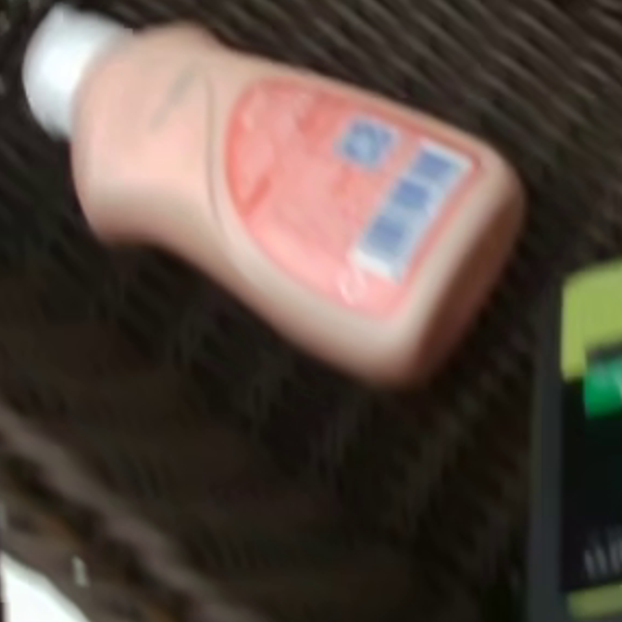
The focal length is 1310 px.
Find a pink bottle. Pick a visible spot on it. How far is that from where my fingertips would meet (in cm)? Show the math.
Where the fingertips would meet: at (531, 547), depth: about 12.0 cm
Pink bottle: at (285, 190), depth: about 25.2 cm
Forward = object depth - fingertip depth = 25.2 - 12.0 = 13.2 cm
Right of the fingertips: about -4.2 cm
Down from the fingertips: about -3.5 cm
Distance = sqrt(forward^2 + right^2 + down^2) = sqrt(13.2^2 + (-4.2)^2 + (-3.5)^2) = 14.3 cm
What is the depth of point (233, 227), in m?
0.254
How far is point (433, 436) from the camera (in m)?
0.264
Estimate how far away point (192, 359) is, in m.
0.274
